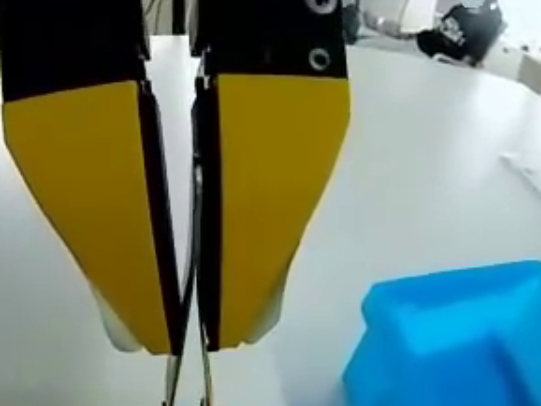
<question>Which of the surface at (461, 70) or the container near (452, 365) is the shorter distance from the camera?</question>
<answer>the container near (452, 365)</answer>
